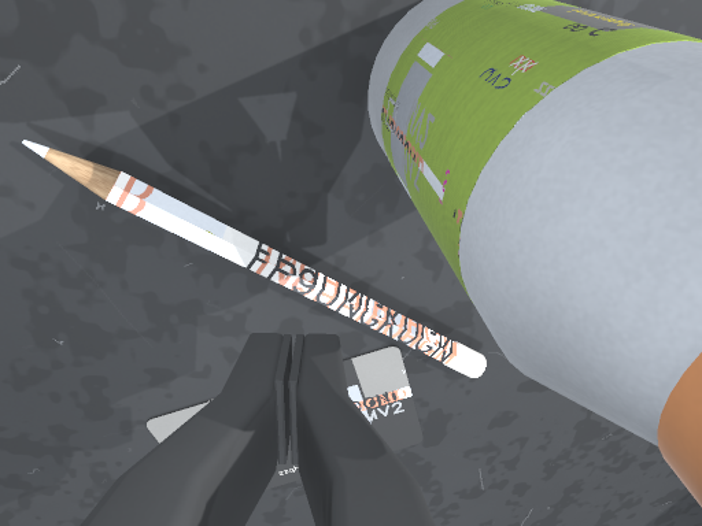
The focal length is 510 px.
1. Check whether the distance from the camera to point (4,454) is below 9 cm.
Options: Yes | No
No
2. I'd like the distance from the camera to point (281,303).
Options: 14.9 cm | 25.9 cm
14.9 cm
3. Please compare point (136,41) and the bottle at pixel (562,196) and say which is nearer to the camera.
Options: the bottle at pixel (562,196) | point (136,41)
the bottle at pixel (562,196)
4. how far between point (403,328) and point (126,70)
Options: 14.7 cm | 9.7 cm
9.7 cm
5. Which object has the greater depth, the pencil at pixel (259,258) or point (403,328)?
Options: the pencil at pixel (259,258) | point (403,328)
point (403,328)
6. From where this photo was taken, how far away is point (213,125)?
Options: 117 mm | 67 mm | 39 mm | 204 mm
117 mm
